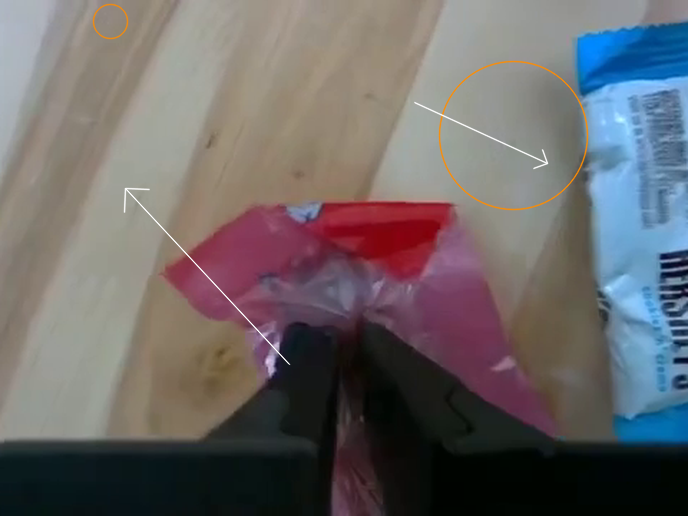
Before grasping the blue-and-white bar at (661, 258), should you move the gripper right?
yes
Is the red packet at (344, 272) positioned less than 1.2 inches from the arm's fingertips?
yes
